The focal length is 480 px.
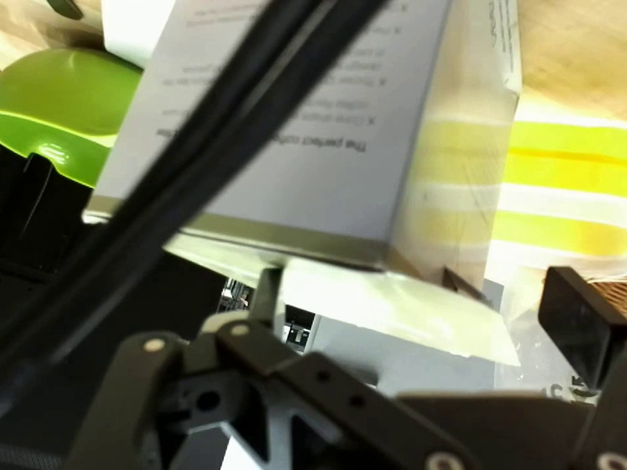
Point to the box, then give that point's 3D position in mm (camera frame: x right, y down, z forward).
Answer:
(326, 143), at (3, -24, 127)

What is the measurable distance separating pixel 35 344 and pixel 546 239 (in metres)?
0.278

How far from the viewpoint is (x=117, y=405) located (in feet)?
0.297

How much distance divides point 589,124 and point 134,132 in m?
0.253

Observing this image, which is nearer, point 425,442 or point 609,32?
point 425,442

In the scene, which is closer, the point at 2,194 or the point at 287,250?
the point at 287,250

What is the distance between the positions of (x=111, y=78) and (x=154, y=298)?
1.057 meters

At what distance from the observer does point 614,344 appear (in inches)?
4.83

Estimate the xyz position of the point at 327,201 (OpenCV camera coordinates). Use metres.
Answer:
(0.004, -0.009, 0.122)

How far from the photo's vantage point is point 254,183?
5.27 inches

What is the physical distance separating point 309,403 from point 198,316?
1.308 meters

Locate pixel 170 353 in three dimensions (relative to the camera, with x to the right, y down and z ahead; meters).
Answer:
(-0.031, 0.026, 0.106)

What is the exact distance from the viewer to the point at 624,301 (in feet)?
1.170

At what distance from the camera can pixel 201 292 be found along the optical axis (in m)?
1.354

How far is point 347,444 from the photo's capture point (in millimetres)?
78

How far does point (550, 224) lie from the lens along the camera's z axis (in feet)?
0.946

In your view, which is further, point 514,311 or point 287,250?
point 514,311

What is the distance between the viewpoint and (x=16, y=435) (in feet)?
3.985
